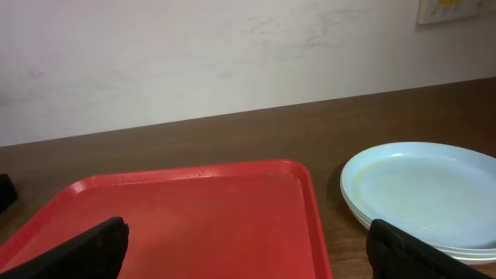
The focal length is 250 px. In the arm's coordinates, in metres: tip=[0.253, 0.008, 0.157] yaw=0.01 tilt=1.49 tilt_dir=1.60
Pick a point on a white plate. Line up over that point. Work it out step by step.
White plate: at (419, 184)
Where the gripper would land: below the image
Gap right in the image ≈ 0.194 m
Gap up in the image ≈ 0.186 m
Image right, in the arm's axes = (cos(yaw), sin(yaw)) = (cos(0.01), sin(0.01)) = (1.000, 0.010)
Image up, in the arm's axes = (-sin(yaw), cos(yaw)) = (-0.010, 1.000)
Move = gap right × image right + gap up × image up = 0.194 × (1.000, 0.010) + 0.186 × (-0.010, 1.000) = (0.192, 0.188) m
Target = tip + move = (0.253, 0.008) + (0.192, 0.188) = (0.445, 0.196) m
Length of the move = √(0.192² + 0.188²) = 0.269 m
Lined up already (within 0.02 m)? 0.269 ≥ 0.02, so no
